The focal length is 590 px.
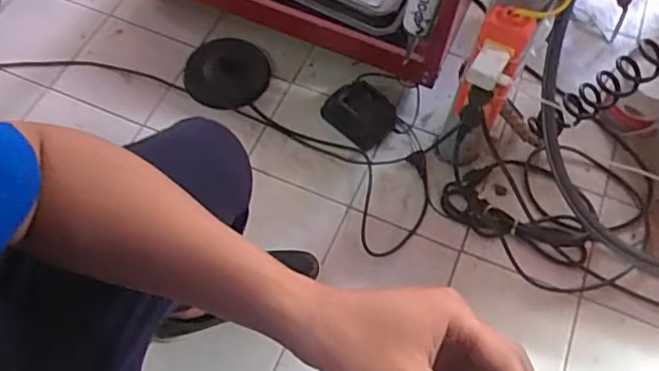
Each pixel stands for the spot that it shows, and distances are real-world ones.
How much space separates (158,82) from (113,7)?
0.645ft

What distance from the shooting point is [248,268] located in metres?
0.34

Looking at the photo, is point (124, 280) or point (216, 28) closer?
point (124, 280)

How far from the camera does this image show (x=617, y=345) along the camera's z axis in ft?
2.97

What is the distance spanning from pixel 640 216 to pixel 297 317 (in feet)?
2.85

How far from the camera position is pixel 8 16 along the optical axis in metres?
1.08

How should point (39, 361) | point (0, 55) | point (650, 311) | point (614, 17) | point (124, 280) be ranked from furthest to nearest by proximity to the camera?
point (614, 17)
point (0, 55)
point (650, 311)
point (39, 361)
point (124, 280)

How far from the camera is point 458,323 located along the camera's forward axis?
31.0cm

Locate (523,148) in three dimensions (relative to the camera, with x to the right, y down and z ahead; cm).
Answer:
(34.5, -6.6, 104.6)

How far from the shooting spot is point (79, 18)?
1.09 metres

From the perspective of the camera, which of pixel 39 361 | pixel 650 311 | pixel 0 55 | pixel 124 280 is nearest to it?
pixel 124 280

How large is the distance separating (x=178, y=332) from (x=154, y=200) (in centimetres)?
51.2

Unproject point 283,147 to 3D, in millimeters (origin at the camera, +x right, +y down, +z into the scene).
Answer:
(-79, -65, 1015)

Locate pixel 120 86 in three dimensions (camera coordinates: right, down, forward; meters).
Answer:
(-0.365, -0.172, 1.042)

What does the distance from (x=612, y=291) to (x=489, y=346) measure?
28.73 inches

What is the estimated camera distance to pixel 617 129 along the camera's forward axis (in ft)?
3.40

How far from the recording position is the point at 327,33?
1014mm

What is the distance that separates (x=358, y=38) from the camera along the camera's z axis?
3.296ft

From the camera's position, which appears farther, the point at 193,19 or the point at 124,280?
the point at 193,19

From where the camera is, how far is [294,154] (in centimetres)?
101.3

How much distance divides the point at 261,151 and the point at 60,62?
0.39m

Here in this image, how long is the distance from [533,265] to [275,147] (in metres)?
0.47

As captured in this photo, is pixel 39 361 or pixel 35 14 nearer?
pixel 39 361
